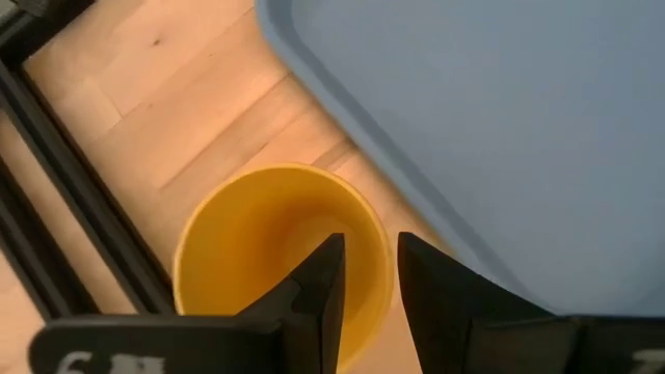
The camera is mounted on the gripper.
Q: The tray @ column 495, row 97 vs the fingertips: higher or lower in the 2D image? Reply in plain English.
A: In the 2D image, the tray @ column 495, row 97 appears higher than the fingertips.
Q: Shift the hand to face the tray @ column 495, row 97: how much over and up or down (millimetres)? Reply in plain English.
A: In the wrist camera view, aligning the jaws with the tray takes a move of 98 mm to the right and 38 mm up.
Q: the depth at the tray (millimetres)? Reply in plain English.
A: In this image, the depth of the tray is roughly 227 mm.
